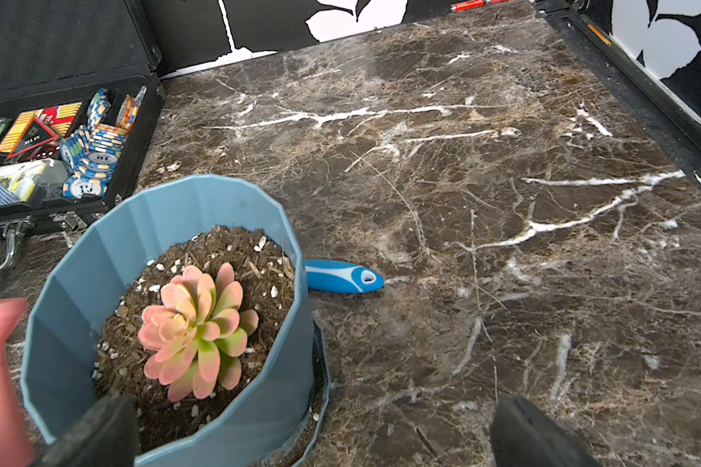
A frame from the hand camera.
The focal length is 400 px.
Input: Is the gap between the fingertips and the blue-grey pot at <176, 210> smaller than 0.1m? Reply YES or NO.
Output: NO.
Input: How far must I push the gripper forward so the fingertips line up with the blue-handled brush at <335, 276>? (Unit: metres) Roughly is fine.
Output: It's 0.18m.
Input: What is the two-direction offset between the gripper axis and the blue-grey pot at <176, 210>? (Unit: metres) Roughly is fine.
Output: Shift 0.08m left and 0.04m down.
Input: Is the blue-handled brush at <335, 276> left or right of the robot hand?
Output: That's right.
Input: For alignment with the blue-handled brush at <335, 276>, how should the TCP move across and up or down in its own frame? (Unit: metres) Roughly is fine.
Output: Move the gripper 0.02m right and 0.11m down.
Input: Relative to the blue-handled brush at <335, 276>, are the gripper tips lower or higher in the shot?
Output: The gripper tips are lower in the shot.
